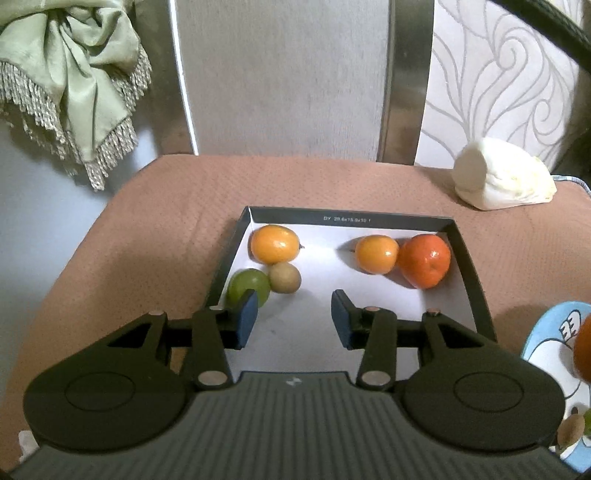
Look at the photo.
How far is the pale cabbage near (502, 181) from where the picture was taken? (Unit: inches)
It's 9.1 in away.
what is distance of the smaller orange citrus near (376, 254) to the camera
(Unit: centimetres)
19.5 cm.
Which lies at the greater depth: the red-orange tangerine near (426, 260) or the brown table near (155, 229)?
The brown table, it's more distant.
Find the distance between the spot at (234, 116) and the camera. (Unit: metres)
Its depth is about 0.360 m.
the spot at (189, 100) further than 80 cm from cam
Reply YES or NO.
NO
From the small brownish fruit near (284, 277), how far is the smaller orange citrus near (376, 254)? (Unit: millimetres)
Roughly 68 mm in a straight line.
